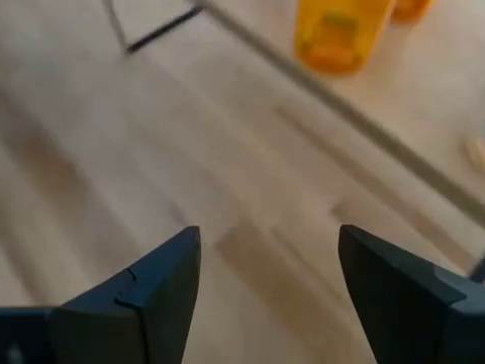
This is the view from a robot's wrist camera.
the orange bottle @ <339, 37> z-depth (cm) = 15.1
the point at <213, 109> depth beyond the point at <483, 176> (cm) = 19.7
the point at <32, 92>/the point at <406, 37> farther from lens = point at <32, 92>
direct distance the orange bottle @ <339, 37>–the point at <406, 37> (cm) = 4.4
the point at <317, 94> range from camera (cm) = 16.1
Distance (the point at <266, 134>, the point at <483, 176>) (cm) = 20.3
